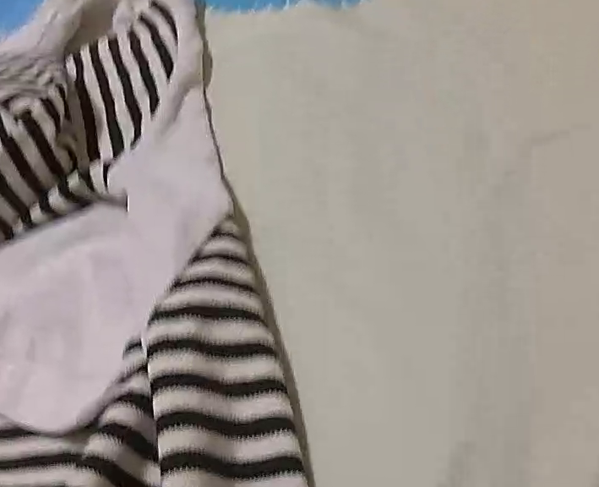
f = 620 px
How much distance separates the camera from pixel (565, 376)? 23.2 cm.
Which is farther from the spot the photo was taken from, pixel (227, 58) or pixel (487, 343)? Pixel (227, 58).
What is the distance between the camera and pixel (280, 91)? 38.2 cm.
